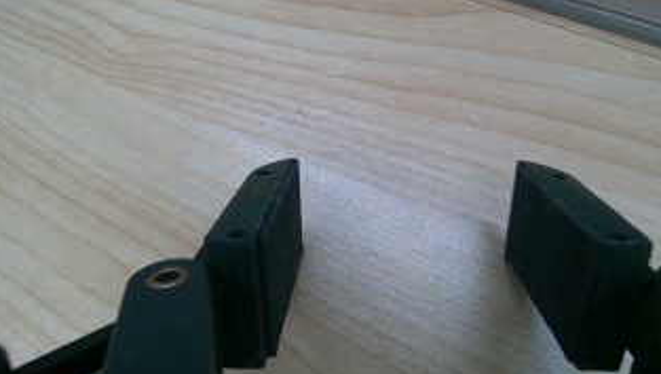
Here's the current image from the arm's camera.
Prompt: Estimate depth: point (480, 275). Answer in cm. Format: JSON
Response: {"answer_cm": 10.2}

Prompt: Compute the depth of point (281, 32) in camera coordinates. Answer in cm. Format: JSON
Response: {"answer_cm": 14.3}

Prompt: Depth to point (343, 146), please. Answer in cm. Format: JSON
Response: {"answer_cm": 12.1}

